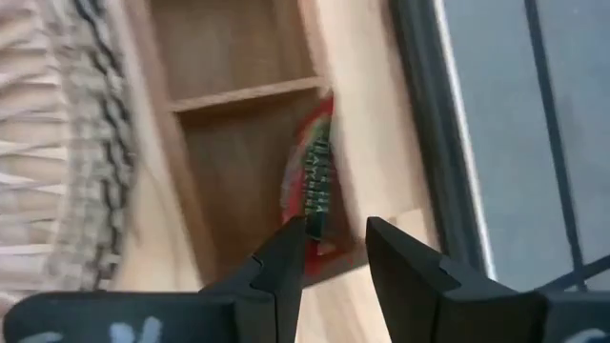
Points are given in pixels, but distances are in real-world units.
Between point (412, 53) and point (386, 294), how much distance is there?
0.161 metres

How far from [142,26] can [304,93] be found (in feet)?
0.228

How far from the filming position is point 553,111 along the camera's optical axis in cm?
135.9

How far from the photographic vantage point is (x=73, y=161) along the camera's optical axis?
0.144 meters

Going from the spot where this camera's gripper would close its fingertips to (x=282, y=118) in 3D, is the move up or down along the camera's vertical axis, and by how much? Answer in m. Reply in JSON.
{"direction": "up", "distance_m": 0.048}

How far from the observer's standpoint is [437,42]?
7.63 inches

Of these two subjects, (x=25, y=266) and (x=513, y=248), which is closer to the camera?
(x=25, y=266)

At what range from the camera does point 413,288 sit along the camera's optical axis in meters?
0.070

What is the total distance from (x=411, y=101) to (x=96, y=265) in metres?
0.203

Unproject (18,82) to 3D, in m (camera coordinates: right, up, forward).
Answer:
(-0.130, 0.041, 0.138)

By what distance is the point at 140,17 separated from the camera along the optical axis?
0.118m

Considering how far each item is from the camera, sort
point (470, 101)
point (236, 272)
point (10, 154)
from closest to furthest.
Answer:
point (236, 272)
point (10, 154)
point (470, 101)

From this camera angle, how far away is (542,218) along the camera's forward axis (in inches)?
52.14

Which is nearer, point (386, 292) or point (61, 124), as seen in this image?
point (386, 292)

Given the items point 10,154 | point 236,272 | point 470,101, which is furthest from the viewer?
point 470,101

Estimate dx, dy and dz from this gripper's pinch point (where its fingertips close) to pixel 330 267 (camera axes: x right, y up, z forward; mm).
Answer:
(-1, -19, 13)

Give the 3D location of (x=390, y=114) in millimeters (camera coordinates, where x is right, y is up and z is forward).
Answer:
(55, 38, 202)

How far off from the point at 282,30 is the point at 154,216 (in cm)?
11.7

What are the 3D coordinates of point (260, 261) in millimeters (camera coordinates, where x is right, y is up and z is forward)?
(-10, -20, 71)

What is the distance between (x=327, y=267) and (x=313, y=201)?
0.026 metres

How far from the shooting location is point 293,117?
0.175m

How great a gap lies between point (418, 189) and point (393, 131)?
1.70 inches

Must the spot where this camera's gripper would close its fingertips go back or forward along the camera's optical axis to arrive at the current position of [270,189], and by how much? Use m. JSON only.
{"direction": "forward", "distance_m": 0.062}

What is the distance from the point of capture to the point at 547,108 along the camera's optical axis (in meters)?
1.347

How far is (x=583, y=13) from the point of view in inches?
56.06

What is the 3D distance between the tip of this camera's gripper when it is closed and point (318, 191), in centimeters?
1.8

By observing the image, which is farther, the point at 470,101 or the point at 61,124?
the point at 470,101
